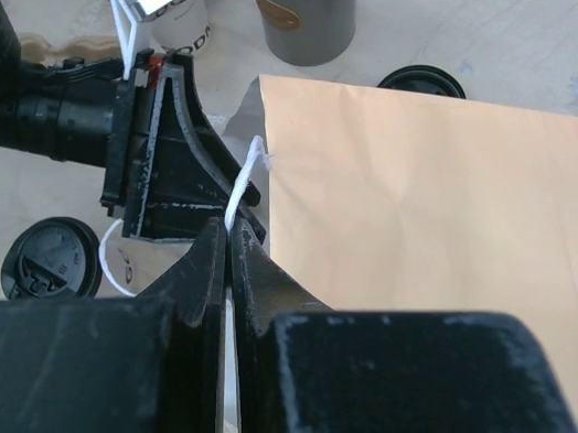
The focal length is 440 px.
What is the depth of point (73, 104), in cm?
24.8
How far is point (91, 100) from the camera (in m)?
0.25
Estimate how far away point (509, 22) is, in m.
0.47
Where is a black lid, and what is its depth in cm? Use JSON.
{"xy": [52, 261], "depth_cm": 36.3}
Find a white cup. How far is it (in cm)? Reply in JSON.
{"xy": [182, 31], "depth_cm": 47.2}
